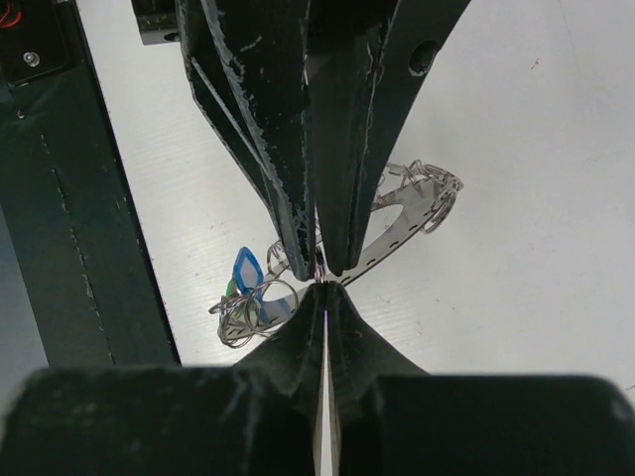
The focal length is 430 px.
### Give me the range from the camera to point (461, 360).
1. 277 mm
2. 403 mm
2

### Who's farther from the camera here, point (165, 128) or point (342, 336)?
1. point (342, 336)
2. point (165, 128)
2

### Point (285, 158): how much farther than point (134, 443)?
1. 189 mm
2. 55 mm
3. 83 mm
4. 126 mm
3

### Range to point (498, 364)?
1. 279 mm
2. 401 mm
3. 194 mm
2

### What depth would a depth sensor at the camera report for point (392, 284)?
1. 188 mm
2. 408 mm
2

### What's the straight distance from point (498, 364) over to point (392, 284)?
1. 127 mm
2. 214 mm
1

